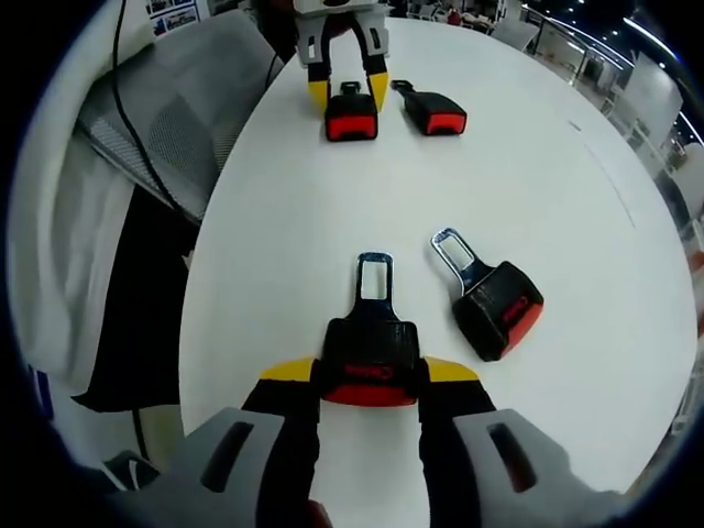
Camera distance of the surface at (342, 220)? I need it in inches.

6.5

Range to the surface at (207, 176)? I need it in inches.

8.0

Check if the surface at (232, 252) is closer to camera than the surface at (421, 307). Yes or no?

No.

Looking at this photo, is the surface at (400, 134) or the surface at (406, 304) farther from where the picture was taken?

surface at (400, 134)

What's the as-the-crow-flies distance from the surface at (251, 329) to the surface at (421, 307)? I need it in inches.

4.2

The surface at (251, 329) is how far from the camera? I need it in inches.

5.2

